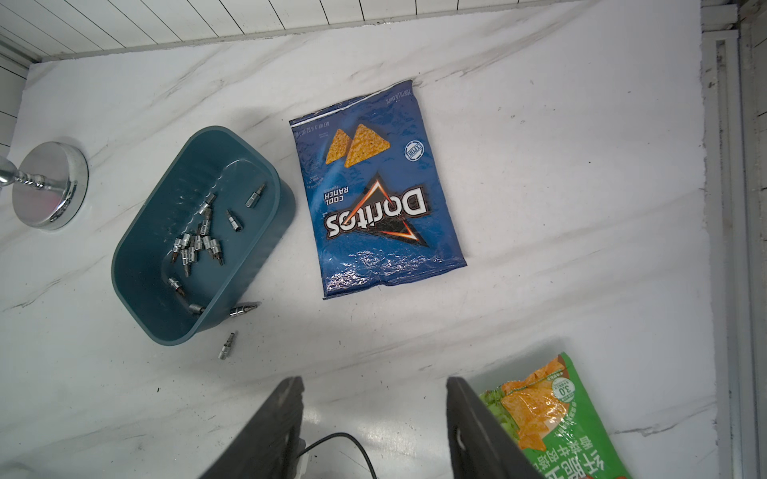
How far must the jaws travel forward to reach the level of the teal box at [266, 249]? 24.1 cm
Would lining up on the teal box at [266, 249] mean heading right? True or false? false
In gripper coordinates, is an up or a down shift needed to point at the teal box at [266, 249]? down
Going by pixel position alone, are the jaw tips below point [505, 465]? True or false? false
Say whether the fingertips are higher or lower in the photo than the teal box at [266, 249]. lower
